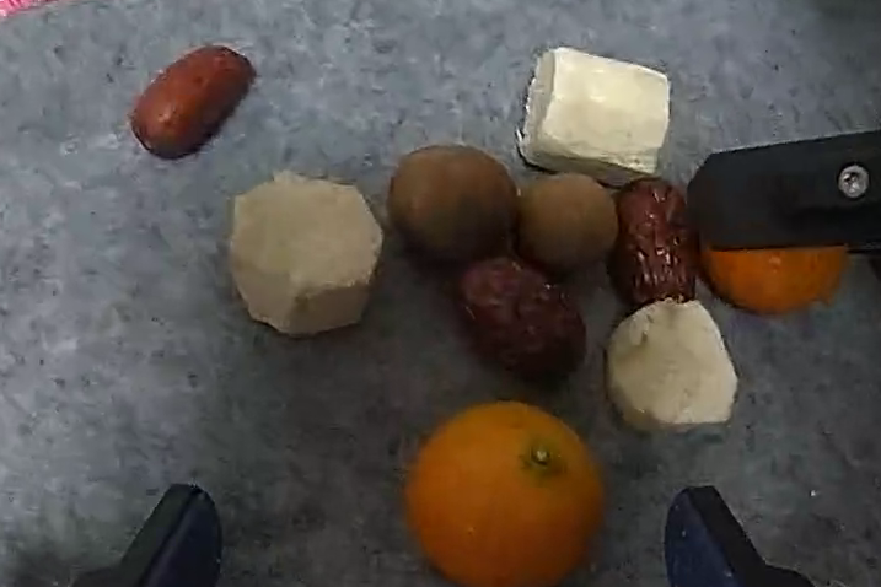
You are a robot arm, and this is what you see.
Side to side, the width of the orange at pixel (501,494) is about 2.8 cm.
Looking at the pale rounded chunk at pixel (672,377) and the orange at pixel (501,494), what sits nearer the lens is the orange.
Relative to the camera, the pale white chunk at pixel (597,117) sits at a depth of 13.3 cm.
